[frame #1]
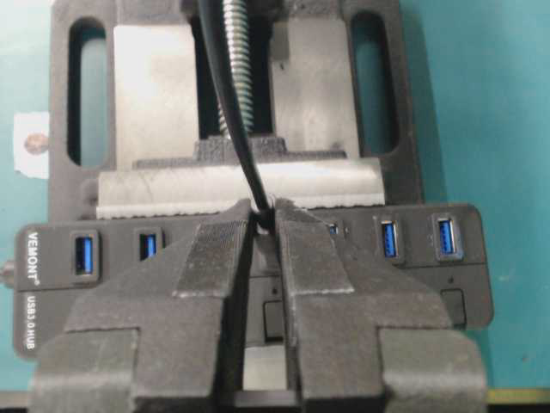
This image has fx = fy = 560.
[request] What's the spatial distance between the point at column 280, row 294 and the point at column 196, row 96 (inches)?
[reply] 3.6 inches
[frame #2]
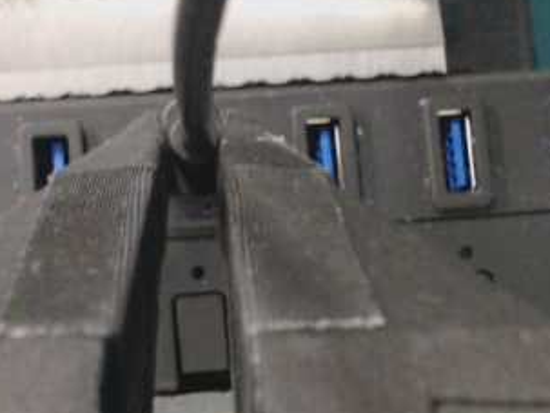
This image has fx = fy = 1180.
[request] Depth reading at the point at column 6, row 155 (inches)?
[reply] 7.0 inches
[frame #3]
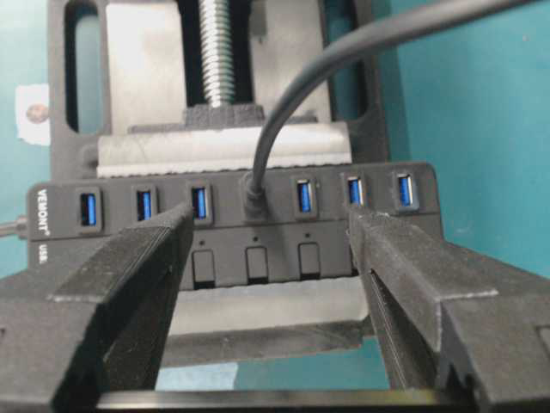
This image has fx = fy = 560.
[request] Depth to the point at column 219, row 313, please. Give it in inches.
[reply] 8.4 inches
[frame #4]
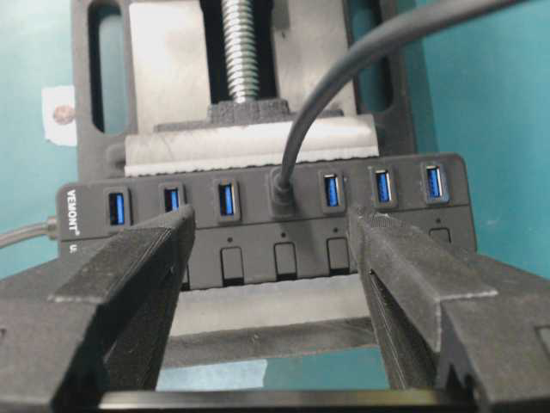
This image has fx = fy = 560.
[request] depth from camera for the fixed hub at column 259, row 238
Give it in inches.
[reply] 8.6 inches
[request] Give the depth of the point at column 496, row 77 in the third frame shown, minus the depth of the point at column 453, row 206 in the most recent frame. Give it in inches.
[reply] 3.0 inches
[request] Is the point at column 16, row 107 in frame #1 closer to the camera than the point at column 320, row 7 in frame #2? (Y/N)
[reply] N
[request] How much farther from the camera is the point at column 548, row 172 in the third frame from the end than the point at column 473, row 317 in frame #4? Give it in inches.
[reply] 4.1 inches
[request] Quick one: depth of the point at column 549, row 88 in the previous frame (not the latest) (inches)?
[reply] 11.9 inches
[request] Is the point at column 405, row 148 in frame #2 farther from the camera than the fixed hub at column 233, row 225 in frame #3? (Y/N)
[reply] N
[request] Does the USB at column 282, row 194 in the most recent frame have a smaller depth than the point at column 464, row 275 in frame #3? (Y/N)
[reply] N
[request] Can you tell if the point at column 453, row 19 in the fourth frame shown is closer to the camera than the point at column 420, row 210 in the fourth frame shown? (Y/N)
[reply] Y
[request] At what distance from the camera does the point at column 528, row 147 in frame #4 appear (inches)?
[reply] 11.3 inches
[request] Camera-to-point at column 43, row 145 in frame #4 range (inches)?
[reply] 10.9 inches
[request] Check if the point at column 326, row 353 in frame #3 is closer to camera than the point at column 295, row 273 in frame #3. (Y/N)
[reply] N
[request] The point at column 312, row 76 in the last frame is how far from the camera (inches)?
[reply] 10.1 inches
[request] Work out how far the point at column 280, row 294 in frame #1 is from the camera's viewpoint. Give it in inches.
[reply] 7.5 inches
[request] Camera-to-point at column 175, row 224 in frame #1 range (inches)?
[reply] 7.6 inches
